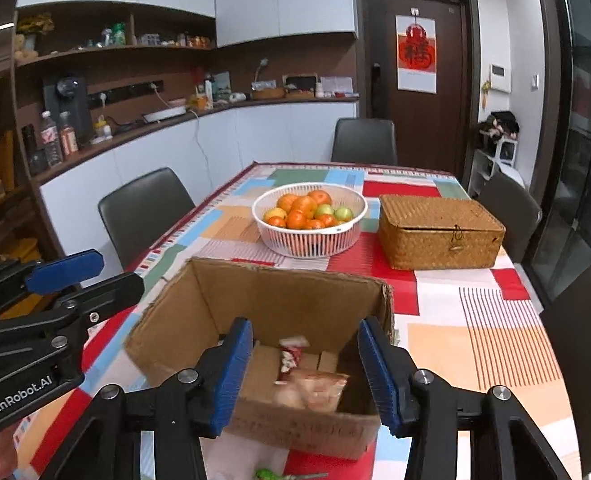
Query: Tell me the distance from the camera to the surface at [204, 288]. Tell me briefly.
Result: It's about 0.34 metres away.
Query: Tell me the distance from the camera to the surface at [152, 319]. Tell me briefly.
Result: It's about 0.25 metres away.
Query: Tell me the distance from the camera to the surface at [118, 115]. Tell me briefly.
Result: It's about 1.32 metres away.
